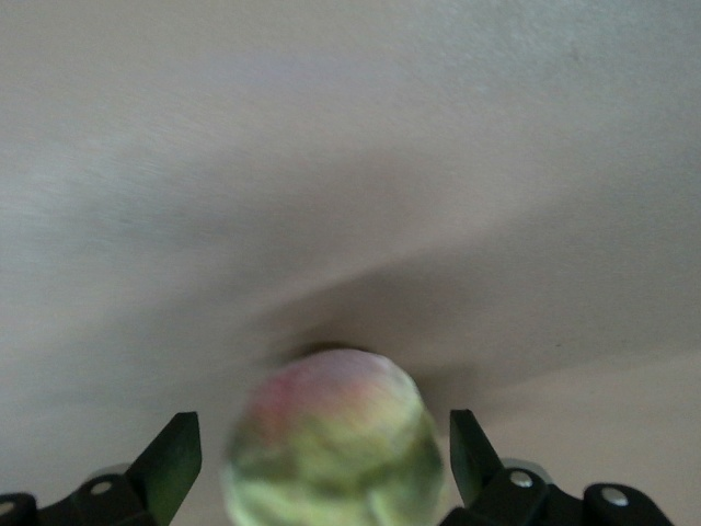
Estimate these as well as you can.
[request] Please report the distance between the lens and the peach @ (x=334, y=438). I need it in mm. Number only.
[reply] 129
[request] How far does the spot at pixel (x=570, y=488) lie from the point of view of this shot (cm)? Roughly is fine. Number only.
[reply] 19
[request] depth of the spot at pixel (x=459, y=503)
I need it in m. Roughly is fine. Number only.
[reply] 0.19
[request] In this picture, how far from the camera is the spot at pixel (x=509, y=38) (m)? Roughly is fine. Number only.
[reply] 0.13
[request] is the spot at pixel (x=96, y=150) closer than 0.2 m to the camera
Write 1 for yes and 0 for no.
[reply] 1
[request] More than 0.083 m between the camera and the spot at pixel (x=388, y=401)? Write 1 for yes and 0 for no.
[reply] 1
